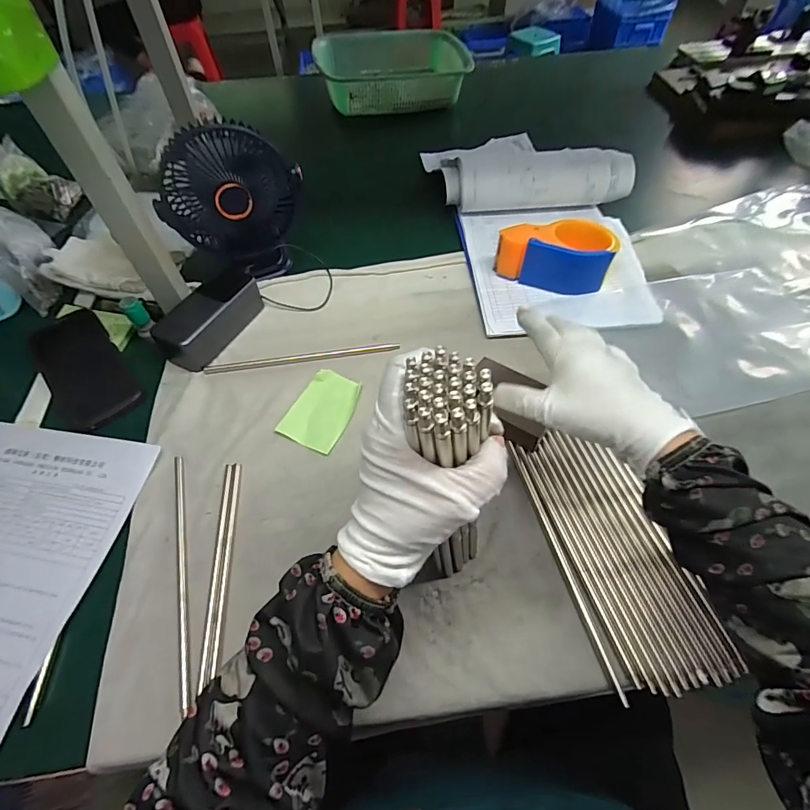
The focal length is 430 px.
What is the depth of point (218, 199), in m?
0.504
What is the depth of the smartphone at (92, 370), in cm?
49.5
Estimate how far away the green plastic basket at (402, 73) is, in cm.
88.1
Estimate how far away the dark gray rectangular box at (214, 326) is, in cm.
51.4
